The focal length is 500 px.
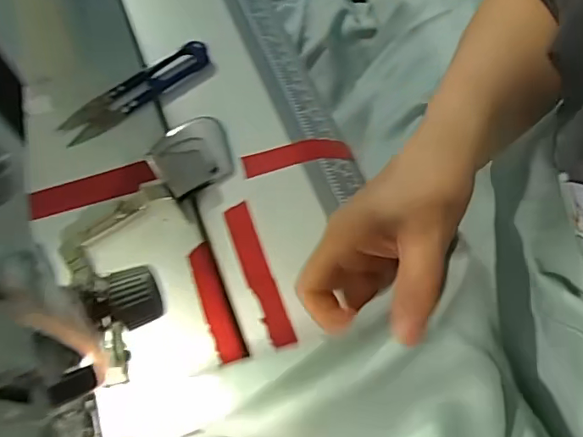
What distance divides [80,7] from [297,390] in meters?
0.345

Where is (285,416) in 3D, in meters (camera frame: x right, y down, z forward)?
(-0.003, 0.105, 0.266)

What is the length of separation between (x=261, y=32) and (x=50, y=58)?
162 millimetres

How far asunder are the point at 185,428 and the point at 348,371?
0.093 meters

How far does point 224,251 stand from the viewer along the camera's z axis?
1.056 ft

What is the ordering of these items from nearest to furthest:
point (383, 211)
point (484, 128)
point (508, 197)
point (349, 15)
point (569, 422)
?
1. point (383, 211)
2. point (484, 128)
3. point (569, 422)
4. point (508, 197)
5. point (349, 15)

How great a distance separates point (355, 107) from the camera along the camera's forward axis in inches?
25.07

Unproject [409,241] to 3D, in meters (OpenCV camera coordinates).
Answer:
(0.059, 0.012, 0.252)

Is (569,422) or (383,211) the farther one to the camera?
(569,422)

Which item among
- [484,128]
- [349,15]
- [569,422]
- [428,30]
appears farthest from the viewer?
[349,15]

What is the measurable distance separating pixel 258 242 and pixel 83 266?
0.355ft

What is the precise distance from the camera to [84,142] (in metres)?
0.353

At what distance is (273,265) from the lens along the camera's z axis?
1.043 ft

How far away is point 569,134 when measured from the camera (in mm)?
286

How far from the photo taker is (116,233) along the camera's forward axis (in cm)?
32.1

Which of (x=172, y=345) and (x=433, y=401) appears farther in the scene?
(x=172, y=345)

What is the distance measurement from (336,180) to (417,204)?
0.099 metres

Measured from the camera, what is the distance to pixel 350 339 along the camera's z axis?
0.851 ft

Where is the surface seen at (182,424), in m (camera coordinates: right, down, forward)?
(-0.058, 0.111, 0.270)

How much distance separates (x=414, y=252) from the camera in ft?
0.825

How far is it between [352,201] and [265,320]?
9.1 centimetres

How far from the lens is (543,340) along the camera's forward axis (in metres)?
0.344

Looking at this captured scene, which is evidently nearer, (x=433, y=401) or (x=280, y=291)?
(x=433, y=401)
